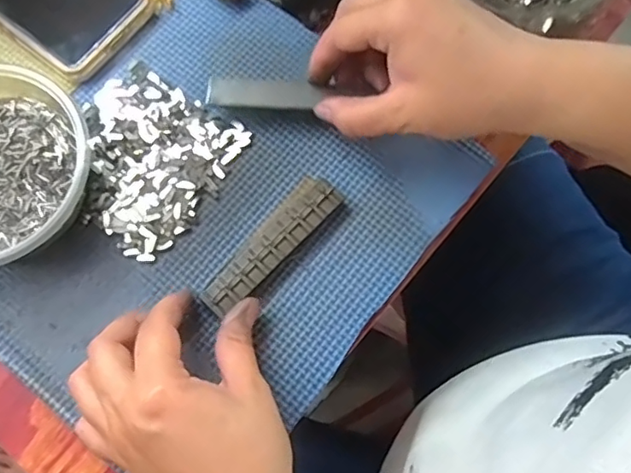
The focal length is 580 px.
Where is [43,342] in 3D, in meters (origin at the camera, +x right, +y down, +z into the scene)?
(-0.153, 0.060, 0.313)

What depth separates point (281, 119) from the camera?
1.175ft

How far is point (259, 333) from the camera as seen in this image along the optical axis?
0.315m

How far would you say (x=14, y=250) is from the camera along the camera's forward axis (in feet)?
0.953

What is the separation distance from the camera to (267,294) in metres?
0.323

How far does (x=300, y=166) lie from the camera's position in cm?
35.2

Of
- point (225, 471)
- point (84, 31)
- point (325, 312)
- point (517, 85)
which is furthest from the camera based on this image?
point (84, 31)

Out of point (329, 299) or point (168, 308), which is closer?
point (168, 308)

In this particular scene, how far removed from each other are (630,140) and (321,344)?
0.192 meters

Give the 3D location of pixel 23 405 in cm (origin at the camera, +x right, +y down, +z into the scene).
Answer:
(-16.5, 9.5, 31.1)

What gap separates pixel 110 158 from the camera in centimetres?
34.2

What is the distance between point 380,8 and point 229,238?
0.147 m

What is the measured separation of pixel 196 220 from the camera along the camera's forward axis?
33.7 centimetres

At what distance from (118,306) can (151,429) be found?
97 millimetres

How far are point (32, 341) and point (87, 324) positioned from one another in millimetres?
32

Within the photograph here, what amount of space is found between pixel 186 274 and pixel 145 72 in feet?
0.445

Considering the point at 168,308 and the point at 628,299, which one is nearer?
the point at 168,308

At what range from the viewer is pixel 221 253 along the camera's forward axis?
0.332 meters

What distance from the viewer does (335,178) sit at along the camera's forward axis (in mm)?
349

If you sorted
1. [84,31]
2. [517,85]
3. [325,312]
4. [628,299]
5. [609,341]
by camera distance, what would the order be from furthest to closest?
1. [628,299]
2. [609,341]
3. [84,31]
4. [325,312]
5. [517,85]

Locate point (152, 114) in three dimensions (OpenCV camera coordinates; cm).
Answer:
(-9.9, -7.3, 35.0)

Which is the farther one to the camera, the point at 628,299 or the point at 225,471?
the point at 628,299

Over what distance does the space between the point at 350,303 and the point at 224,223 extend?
0.289ft
